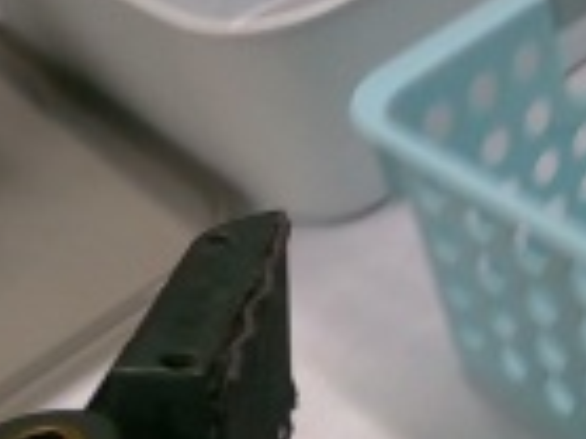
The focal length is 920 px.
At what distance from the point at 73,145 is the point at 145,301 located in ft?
0.376

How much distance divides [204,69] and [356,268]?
2.95 inches

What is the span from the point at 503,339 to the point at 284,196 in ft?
0.365

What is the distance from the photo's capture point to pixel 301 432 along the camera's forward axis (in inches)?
9.48

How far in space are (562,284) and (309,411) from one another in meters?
0.099

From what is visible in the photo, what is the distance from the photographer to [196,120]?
1.027ft

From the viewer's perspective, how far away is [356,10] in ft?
0.833

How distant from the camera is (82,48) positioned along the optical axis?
378 millimetres

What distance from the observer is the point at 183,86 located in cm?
30.0

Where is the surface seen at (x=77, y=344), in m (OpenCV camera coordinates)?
(-0.064, 0.038, 0.289)

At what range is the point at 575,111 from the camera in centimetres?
23.5

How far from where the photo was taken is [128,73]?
0.342m

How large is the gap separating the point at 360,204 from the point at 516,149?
7.8cm

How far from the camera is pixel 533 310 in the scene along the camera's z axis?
18.3cm

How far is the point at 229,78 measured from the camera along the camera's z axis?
0.270 meters

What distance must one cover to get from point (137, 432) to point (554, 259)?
4.31 inches

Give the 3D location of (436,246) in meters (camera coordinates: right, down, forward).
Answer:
(0.033, 0.006, 0.208)

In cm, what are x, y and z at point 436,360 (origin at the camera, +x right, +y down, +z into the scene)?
(3.9, 3.8, 24.6)
